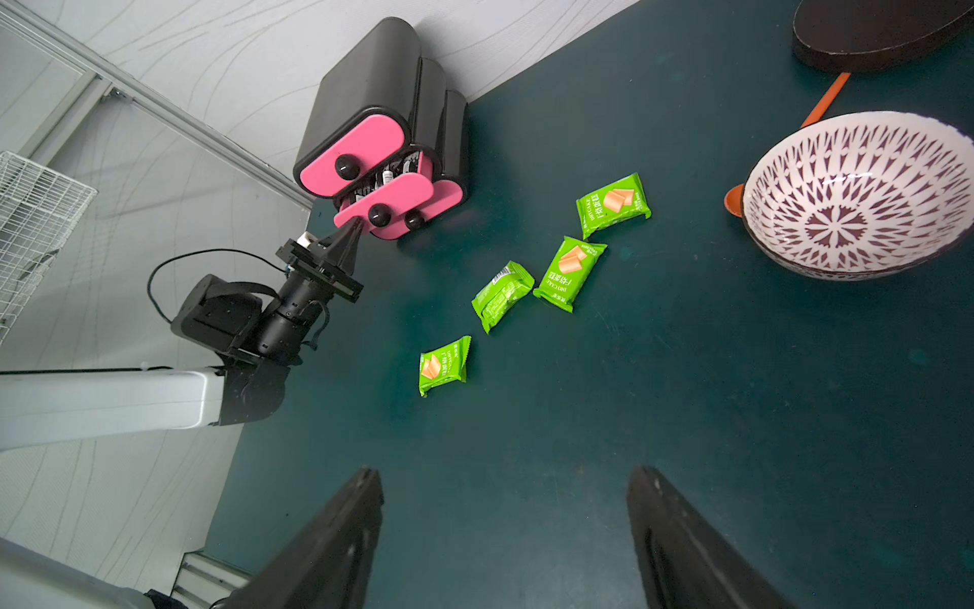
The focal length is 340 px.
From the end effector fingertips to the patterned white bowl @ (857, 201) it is 332 mm.
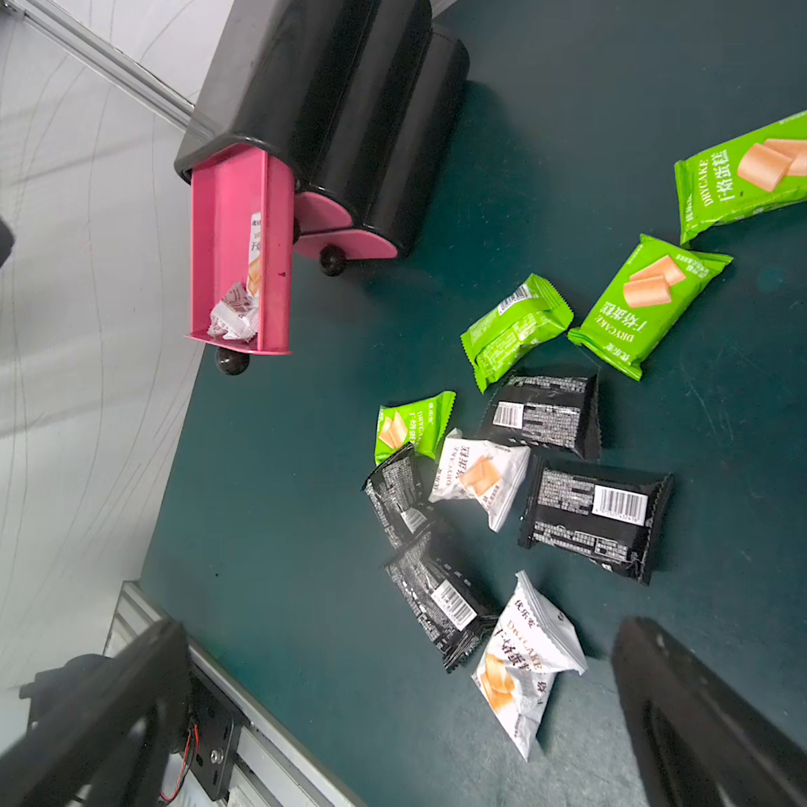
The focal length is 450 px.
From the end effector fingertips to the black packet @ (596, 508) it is 202 mm.
